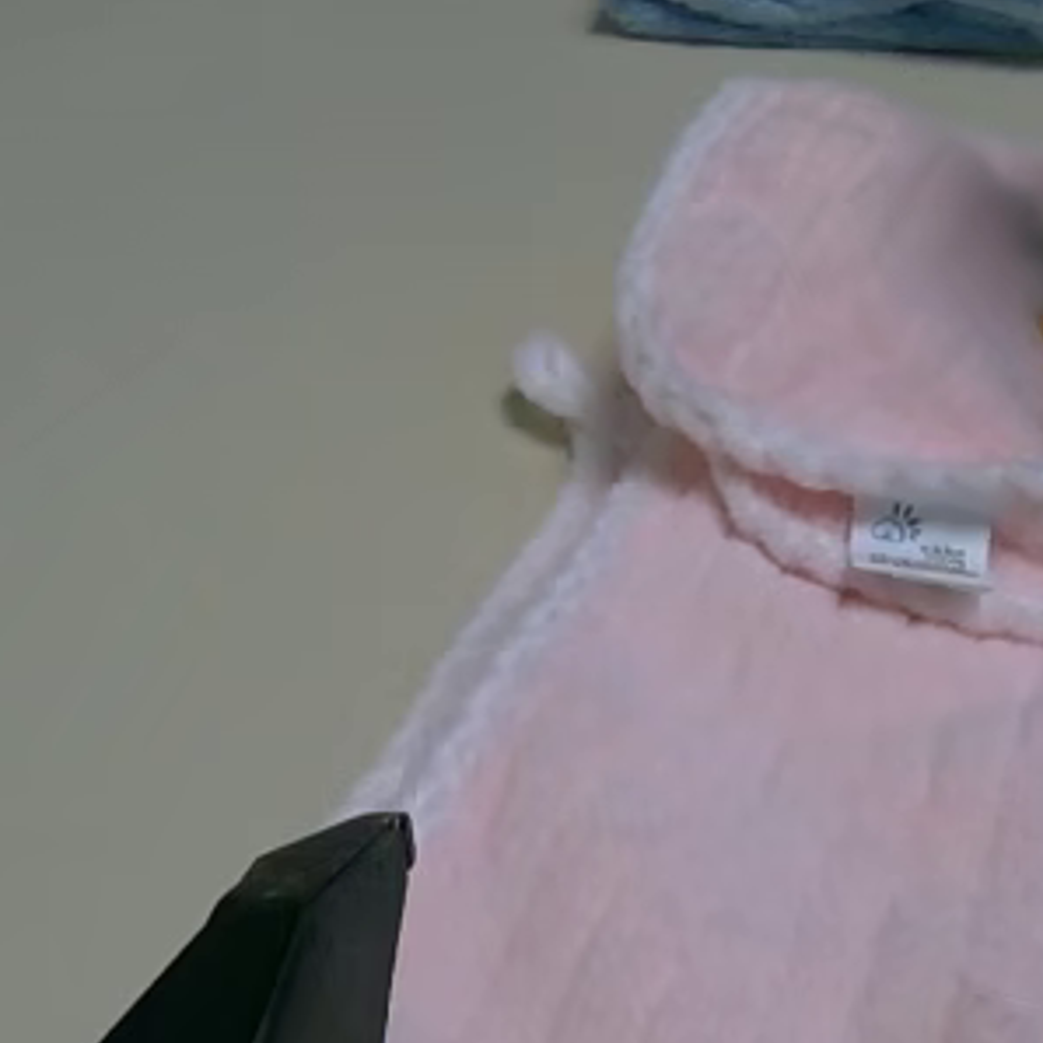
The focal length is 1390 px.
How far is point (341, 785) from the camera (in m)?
0.246
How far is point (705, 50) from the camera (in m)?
0.484
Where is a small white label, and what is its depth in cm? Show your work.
Location: (922, 540)
Opposite edges: (853, 529), (988, 553)
Size in the image = sqrt((988 - 853)^2 + (553 - 529)^2) = 137 px
True size: about 2.5 cm
Depth = focal length * true size / size in the image = 1390 * 2.5 / 137 = 25.4 cm
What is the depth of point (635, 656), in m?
0.257
